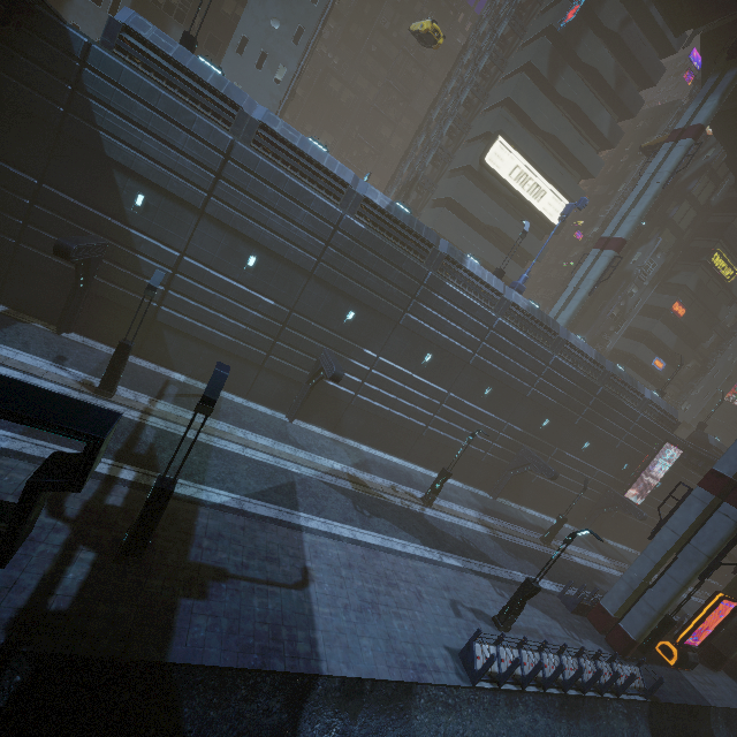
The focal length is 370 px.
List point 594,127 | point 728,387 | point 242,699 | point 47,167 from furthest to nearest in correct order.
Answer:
1. point 728,387
2. point 594,127
3. point 47,167
4. point 242,699

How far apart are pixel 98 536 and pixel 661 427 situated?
133ft

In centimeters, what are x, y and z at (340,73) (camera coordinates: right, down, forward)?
(-383, -4005, 4997)

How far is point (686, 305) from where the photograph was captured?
42.2 meters

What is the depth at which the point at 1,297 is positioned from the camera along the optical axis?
1705cm

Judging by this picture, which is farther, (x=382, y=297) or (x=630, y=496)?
(x=630, y=496)

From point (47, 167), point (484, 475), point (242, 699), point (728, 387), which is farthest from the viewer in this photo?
point (728, 387)

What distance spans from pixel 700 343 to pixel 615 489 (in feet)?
85.5

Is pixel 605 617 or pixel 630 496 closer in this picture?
pixel 605 617

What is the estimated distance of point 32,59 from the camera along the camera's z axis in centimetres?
1453

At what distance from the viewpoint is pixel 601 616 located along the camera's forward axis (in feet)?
63.6

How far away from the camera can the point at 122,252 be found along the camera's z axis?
1752 cm

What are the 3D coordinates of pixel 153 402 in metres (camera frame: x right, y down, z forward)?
(-9.65, 1.53, 16.56)

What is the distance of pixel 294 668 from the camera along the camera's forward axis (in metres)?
9.41

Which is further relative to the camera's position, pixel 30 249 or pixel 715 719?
pixel 715 719

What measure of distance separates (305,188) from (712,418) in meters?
69.1

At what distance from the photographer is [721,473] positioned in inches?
698

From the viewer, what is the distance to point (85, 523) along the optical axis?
32.5 ft

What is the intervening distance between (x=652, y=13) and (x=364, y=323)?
3801 cm

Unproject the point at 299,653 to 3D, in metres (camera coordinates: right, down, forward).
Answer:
(-1.83, 7.61, 9.84)

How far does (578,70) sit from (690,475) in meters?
39.7

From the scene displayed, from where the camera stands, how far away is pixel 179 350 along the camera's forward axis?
19938mm

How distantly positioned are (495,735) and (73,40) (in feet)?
96.6
